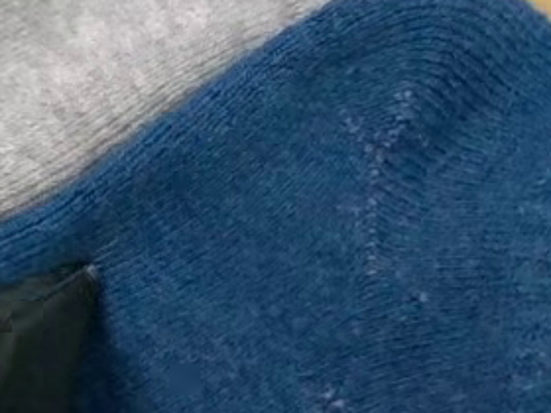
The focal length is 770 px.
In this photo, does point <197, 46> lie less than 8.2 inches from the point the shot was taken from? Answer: yes
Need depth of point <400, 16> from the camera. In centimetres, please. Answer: 10.5
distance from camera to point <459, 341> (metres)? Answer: 0.092
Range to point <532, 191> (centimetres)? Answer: 9.6
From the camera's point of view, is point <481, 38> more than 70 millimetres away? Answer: yes
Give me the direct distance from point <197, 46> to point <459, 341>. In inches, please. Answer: 2.0
